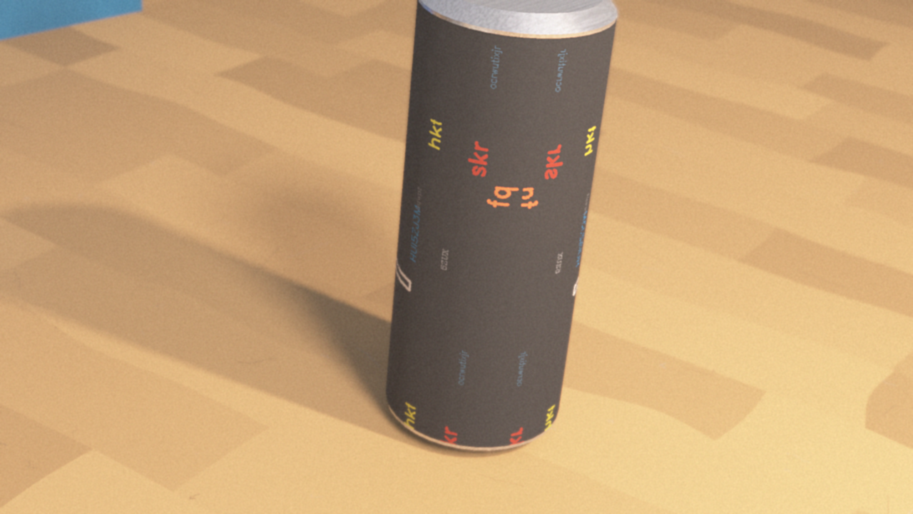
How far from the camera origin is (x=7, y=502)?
1.225 feet

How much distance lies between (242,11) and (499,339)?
40.7 centimetres

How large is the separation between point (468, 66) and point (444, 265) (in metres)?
0.058

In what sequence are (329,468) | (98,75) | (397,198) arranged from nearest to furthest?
(329,468) → (397,198) → (98,75)

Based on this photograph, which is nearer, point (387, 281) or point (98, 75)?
point (387, 281)

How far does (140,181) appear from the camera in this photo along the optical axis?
55.2 cm

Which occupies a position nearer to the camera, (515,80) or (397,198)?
(515,80)

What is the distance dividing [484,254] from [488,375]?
3.8cm

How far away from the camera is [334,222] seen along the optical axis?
1.760 feet

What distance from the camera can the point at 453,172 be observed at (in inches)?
14.56

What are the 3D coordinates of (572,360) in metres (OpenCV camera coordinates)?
(0.038, 0.034, 0.463)

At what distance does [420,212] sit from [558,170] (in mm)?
40

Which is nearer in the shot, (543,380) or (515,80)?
(515,80)

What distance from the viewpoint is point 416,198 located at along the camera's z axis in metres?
0.383

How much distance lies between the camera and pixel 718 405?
1.466ft

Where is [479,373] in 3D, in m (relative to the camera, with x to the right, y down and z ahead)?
(0.007, 0.033, 0.395)

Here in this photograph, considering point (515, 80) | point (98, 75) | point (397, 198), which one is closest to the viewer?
point (515, 80)

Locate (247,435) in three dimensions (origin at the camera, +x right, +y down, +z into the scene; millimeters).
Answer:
(-61, 52, 410)

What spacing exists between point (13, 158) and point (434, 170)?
0.831ft

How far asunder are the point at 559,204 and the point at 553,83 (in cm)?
3.6

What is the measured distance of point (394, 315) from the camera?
16.13 inches

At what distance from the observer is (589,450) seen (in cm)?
41.9

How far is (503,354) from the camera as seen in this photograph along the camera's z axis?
0.392 m
